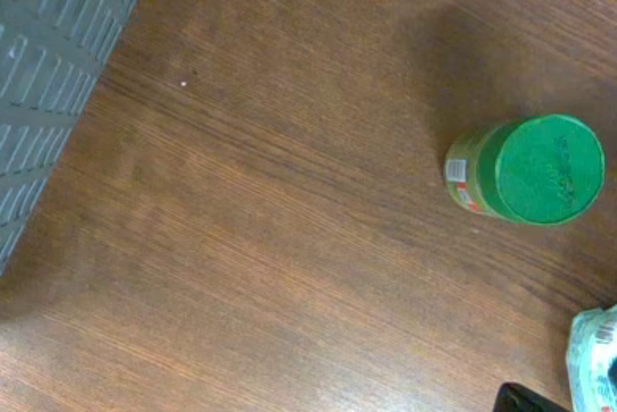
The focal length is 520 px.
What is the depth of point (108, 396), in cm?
41.4
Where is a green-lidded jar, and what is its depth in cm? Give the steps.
Position in the image: (522, 167)
Endpoints: (525, 121), (525, 222)
Apparent size = 222 − 121 = 101 px
Physical size ≈ 6.0 cm
Distance = focal length × physical size / apparent size = 520 × 6.0 / 101 = 30.9 cm
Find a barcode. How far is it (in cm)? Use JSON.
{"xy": [456, 167], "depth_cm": 36.0}
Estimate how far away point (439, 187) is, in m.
0.389
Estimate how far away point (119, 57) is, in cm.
38.2
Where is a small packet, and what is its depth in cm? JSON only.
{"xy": [614, 333], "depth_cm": 36.0}
